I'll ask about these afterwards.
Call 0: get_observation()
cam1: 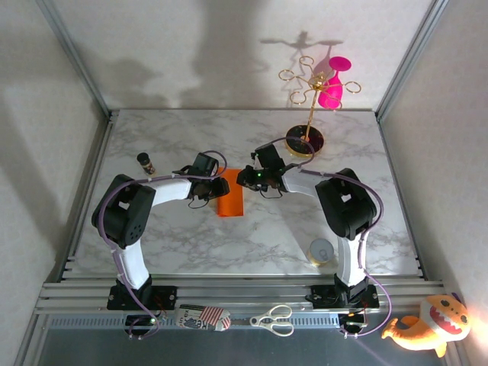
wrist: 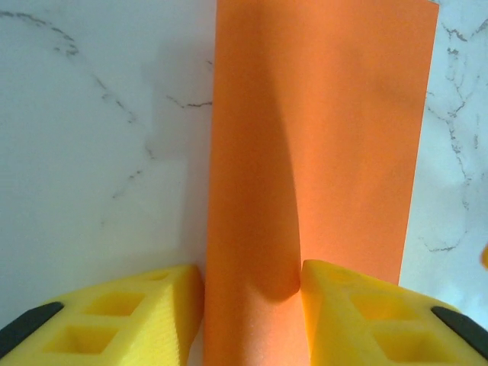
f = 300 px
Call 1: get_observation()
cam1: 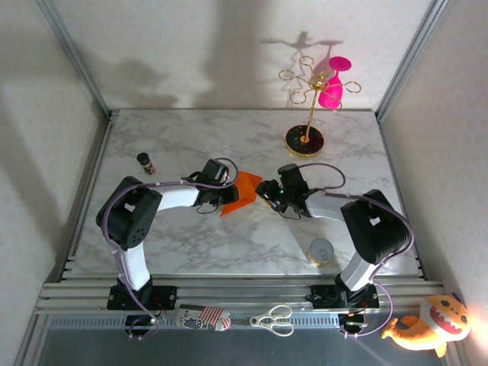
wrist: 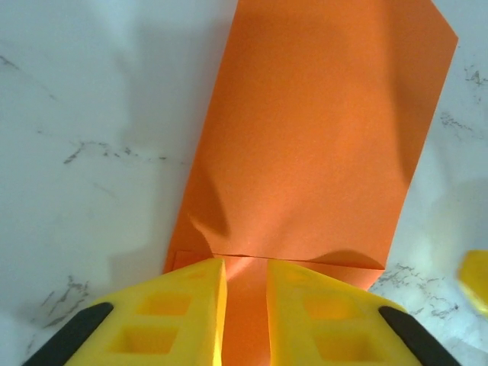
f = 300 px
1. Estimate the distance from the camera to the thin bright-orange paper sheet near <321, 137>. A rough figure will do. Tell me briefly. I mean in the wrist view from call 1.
Somewhere near 105 millimetres.
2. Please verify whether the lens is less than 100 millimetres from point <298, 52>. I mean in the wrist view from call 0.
yes
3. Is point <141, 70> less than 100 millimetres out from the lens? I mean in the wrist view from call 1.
yes
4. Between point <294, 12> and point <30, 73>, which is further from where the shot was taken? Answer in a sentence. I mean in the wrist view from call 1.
Point <294, 12> is further.
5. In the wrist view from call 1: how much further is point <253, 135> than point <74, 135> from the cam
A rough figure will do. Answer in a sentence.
It's 22 millimetres deeper.
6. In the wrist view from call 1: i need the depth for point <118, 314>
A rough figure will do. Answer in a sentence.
It's 60 millimetres away.
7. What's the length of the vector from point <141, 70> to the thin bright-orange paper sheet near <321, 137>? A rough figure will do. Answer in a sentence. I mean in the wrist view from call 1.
It's about 62 millimetres.
